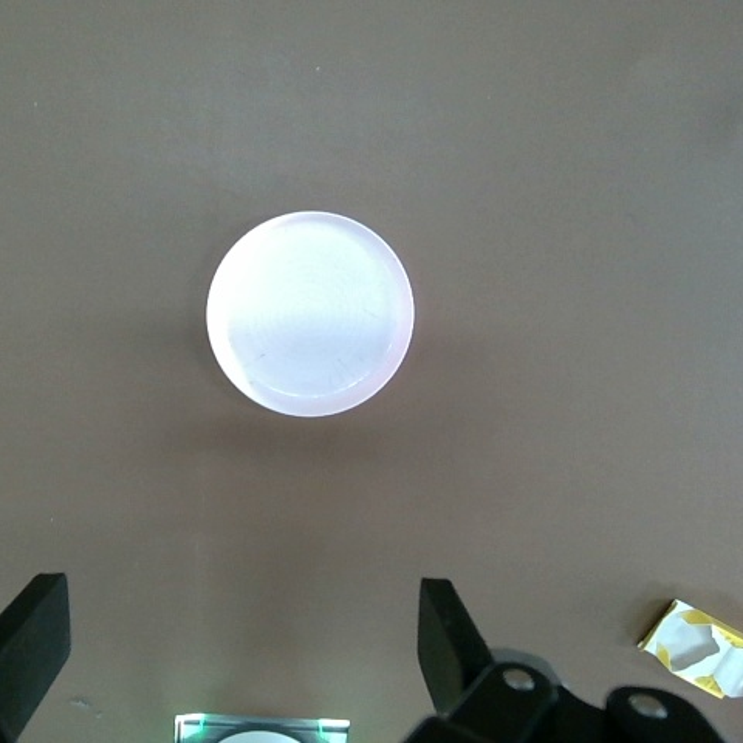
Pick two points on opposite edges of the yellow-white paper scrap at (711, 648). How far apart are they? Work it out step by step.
True size ≈ 7.4 cm
Edges: (694, 685), (723, 623)
Size in pixels = √((723 − 694)² + (685 − 623)²) = 68 px
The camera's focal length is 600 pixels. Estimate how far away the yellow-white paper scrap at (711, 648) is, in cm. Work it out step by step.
Depth = focal length × true size ÷ size in pixels = 600 × 7.4 ÷ 68 = 65.3 cm
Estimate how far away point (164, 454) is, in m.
0.58
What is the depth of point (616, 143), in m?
0.52
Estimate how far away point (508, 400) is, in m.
0.57
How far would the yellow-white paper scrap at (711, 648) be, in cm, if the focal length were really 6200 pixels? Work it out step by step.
Depth = focal length × true size ÷ size in pixels = 6200 × 7.4 ÷ 68 = 674.7 cm
